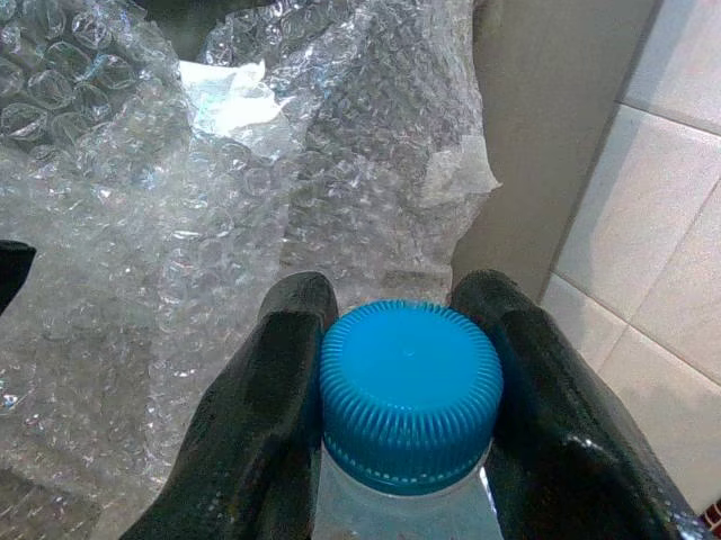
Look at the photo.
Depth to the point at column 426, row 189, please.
251 mm
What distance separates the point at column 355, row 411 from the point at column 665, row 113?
549 mm
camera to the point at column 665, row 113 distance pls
474 mm
